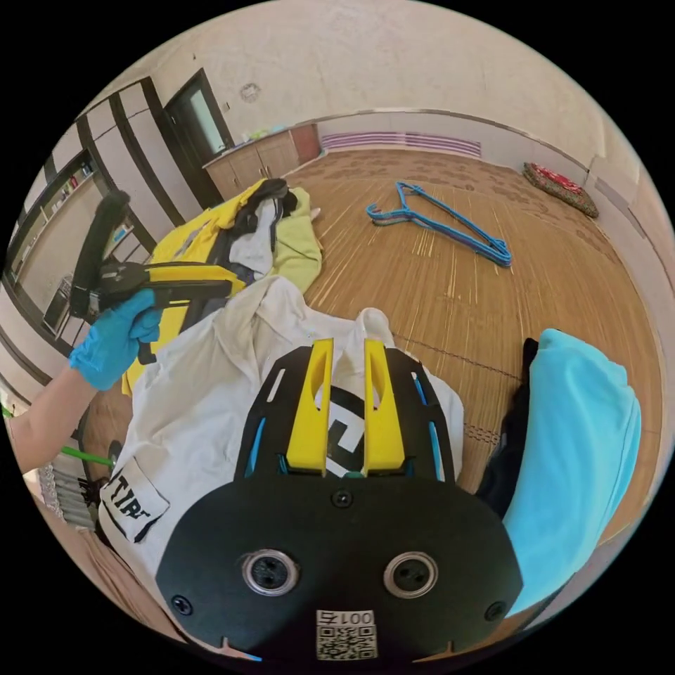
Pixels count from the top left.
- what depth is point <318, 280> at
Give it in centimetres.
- Around 37.3 cm.
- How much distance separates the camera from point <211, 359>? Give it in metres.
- Around 0.283 m.
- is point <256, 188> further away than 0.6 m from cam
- No.
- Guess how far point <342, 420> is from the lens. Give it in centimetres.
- Around 22.4 cm.
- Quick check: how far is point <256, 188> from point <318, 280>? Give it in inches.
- Around 12.1 in.
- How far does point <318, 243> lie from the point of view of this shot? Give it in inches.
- Around 15.8 in.
